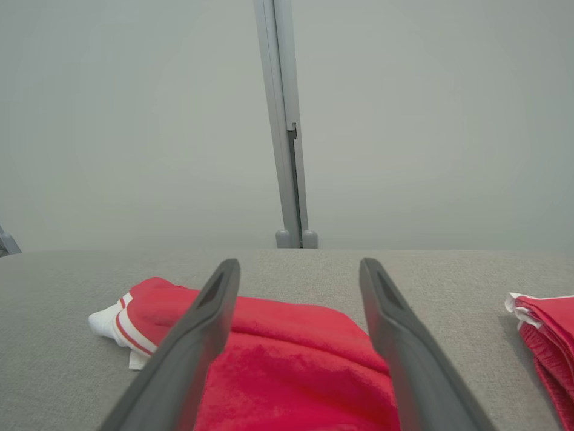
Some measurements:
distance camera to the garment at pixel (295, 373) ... 17 cm
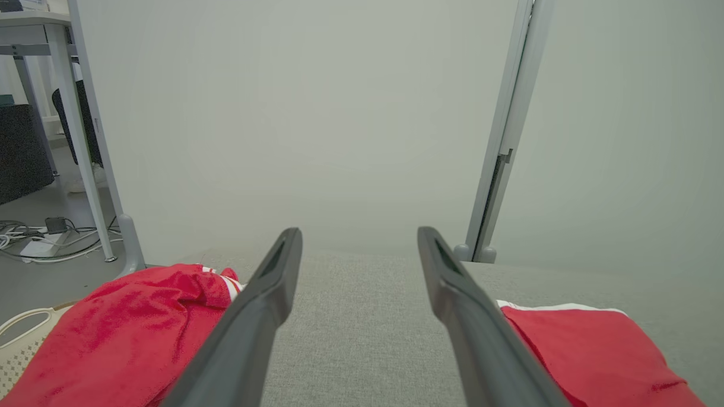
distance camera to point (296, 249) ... 9 cm
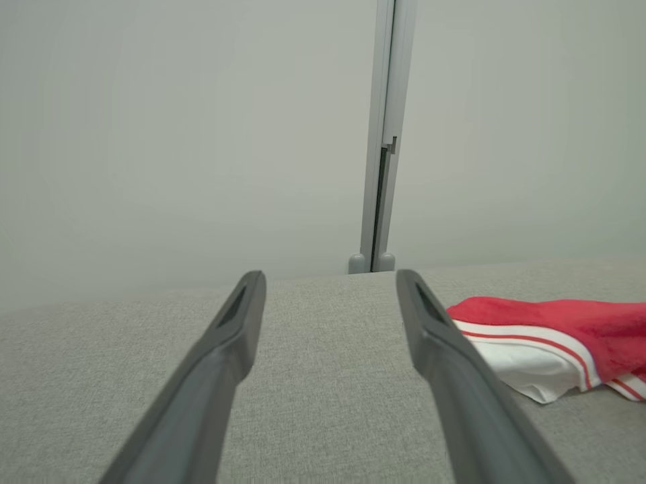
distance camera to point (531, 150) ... 73 cm
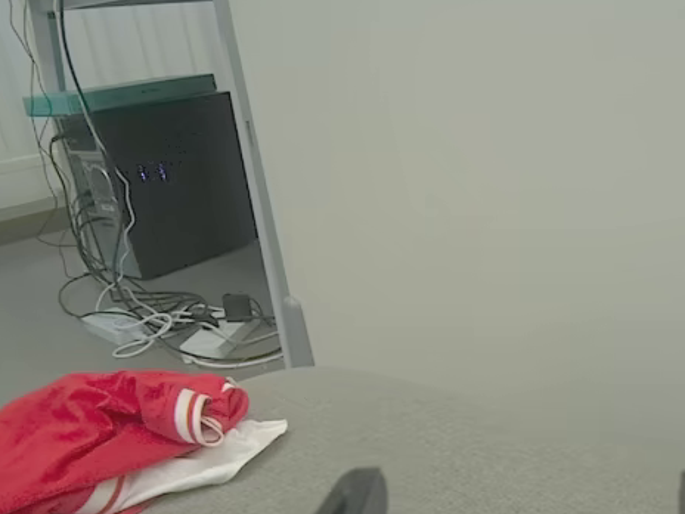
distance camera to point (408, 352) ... 109 cm
